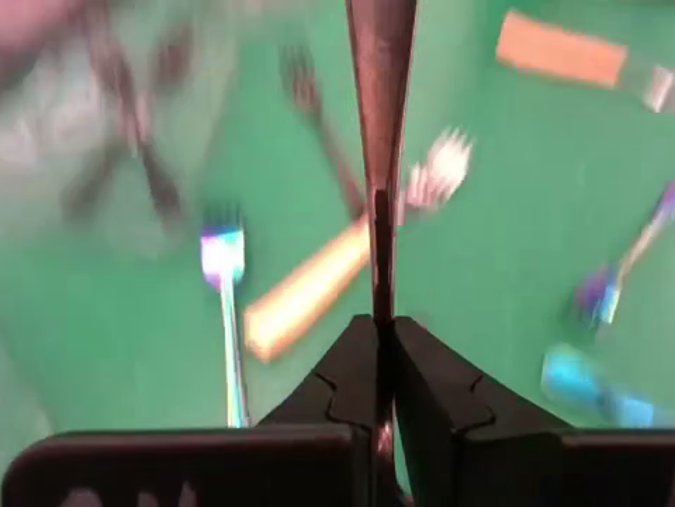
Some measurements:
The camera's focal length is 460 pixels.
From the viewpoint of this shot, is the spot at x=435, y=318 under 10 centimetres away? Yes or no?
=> no
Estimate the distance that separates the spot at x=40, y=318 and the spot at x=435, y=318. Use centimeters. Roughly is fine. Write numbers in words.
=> twenty-two centimetres
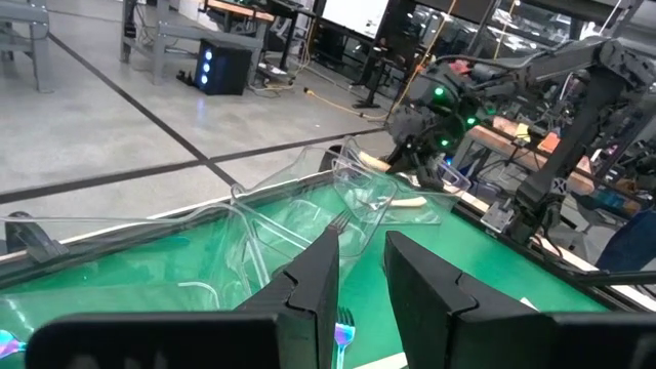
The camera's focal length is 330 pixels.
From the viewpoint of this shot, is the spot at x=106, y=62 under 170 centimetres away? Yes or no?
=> no
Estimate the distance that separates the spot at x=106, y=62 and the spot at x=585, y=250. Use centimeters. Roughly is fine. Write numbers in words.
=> four hundred fifty-eight centimetres
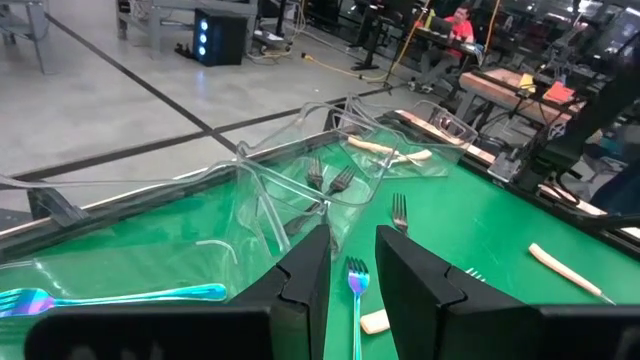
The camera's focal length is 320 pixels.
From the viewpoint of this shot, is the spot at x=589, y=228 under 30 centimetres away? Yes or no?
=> no
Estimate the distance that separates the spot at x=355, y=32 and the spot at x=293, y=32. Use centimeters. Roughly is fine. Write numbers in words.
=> one hundred three centimetres
